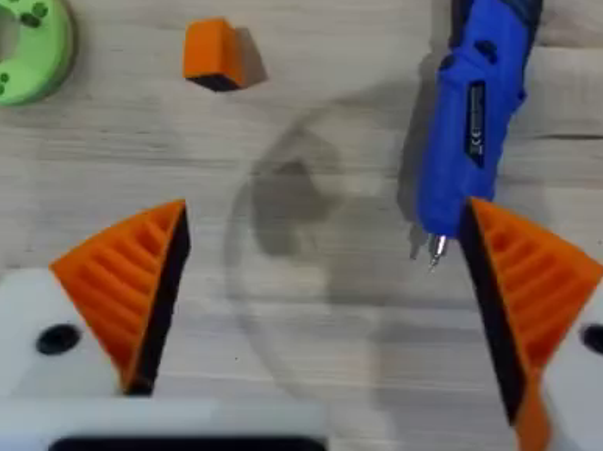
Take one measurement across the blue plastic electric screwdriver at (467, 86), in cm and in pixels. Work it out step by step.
Physical size ≈ 5.2 cm
Endpoints: (437, 80), (522, 97)
Apparent size = √((522 − 437)² + (97 − 80)²) = 87 px
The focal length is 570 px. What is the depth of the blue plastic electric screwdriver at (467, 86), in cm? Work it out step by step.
Depth = focal length × physical size ÷ apparent size = 570 × 5.2 ÷ 87 = 34.1 cm
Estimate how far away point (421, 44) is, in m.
0.38
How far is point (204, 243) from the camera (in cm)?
38.9
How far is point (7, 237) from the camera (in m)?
0.39
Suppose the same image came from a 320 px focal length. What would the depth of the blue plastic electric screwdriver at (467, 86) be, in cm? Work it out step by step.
Depth = focal length × physical size ÷ apparent size = 320 × 5.2 ÷ 87 = 19.1 cm
